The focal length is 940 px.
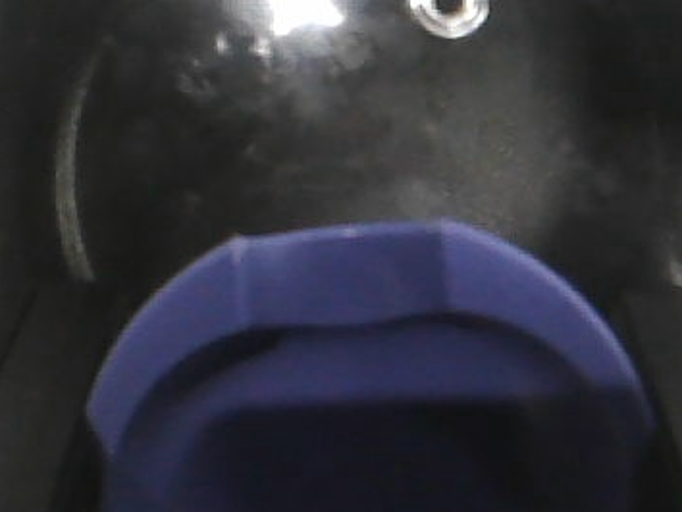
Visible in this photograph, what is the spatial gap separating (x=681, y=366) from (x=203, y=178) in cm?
16.8

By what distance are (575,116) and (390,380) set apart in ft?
0.517

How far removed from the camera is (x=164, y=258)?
0.250 metres

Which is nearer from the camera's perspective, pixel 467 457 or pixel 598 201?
pixel 467 457

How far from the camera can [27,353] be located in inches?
3.74

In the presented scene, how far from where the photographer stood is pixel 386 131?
0.241 metres

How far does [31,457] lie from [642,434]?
5.6 centimetres

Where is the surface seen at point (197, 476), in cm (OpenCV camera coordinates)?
(-1.4, 2.2, 9.8)

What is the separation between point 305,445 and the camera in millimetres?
96

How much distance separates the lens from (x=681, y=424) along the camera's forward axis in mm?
89

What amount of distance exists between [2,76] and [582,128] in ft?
0.449

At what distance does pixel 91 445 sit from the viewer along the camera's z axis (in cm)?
9.4

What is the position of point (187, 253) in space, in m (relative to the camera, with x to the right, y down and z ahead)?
(-0.040, -0.001, 0.250)

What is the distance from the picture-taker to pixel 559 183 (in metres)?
0.242

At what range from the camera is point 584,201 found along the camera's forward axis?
0.238 m

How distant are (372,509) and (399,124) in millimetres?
155

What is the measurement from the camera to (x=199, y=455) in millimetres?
97

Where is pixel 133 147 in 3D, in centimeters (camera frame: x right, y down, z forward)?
(-5.2, -2.8, 23.9)
